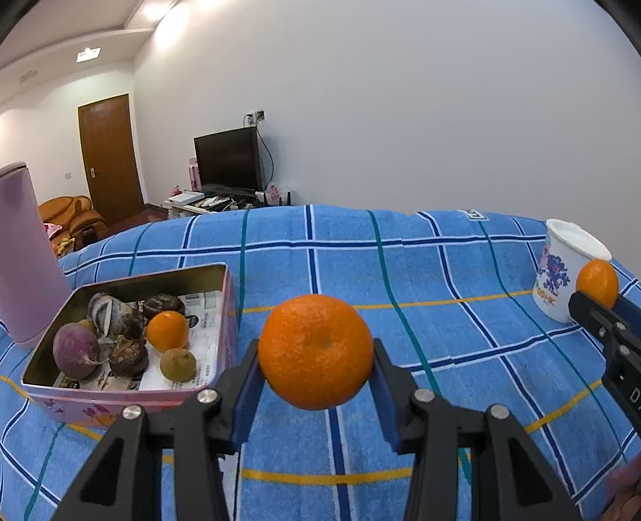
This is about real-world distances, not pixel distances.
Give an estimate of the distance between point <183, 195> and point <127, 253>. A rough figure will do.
Around 214 cm.
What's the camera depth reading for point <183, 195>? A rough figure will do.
210 cm or so.
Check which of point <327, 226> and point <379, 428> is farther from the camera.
Point <327, 226> is more distant.
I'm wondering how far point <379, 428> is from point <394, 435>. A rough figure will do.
9 cm
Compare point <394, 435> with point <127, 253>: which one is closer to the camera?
Closer: point <394, 435>
